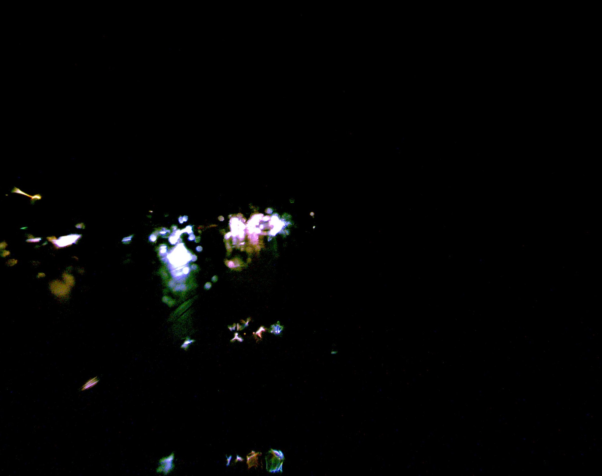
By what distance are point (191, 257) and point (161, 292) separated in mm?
6040

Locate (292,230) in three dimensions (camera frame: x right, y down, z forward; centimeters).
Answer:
(-138, -105, 4063)

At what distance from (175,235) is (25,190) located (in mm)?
35958

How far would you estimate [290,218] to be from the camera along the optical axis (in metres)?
40.6

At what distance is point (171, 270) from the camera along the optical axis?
8.98 metres

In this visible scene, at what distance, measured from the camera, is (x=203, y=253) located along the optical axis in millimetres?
13833

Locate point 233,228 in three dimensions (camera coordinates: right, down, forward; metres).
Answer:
(-10.35, -1.37, 42.37)

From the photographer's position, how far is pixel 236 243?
62.4 feet

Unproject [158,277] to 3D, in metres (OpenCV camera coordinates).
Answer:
(-4.03, 1.10, 7.94)

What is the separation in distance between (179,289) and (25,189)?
161 feet

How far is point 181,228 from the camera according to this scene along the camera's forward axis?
67.2 feet

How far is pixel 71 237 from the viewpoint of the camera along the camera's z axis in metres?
10.2

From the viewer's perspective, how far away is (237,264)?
33.3ft

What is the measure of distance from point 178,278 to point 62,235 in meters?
6.07

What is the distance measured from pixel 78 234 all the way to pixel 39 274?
1778 millimetres

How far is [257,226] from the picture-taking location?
193 ft

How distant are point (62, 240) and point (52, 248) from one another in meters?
0.39

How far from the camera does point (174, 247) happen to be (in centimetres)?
1654
